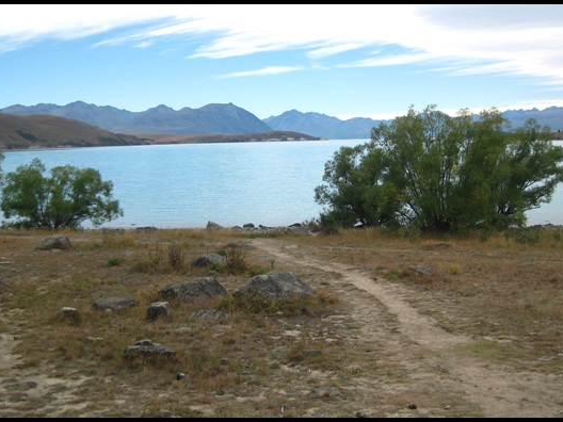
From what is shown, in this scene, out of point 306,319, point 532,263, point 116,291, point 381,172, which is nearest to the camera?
point 306,319

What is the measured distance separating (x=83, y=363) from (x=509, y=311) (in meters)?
8.10

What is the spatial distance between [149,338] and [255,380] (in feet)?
9.42

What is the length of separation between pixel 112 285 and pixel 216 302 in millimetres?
3987

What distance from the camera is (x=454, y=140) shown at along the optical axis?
2963 cm

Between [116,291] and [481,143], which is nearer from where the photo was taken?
[116,291]

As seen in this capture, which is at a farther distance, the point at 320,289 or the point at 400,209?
the point at 400,209

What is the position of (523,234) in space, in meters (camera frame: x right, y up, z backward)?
(11.08, -1.10, -27.05)

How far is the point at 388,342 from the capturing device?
1009 cm

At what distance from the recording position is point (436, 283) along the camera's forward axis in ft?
48.8

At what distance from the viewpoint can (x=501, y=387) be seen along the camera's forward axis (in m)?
7.67

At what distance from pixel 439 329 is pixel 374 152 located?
2214cm

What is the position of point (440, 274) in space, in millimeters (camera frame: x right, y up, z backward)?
(4308, -1714, -15980)

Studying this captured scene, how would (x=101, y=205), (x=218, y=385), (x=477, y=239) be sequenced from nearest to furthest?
(x=218, y=385) → (x=477, y=239) → (x=101, y=205)

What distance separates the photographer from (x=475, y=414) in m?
6.77

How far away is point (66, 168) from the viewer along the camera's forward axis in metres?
38.4

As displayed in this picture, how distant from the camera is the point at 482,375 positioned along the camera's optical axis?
8189 mm

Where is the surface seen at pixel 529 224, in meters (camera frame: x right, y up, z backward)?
(18.86, -1.01, -44.85)

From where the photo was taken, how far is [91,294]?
14.3m

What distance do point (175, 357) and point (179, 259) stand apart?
8.71 metres

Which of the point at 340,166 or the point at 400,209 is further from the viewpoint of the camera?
the point at 340,166

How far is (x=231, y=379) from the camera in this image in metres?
8.21

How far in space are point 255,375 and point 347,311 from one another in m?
4.30
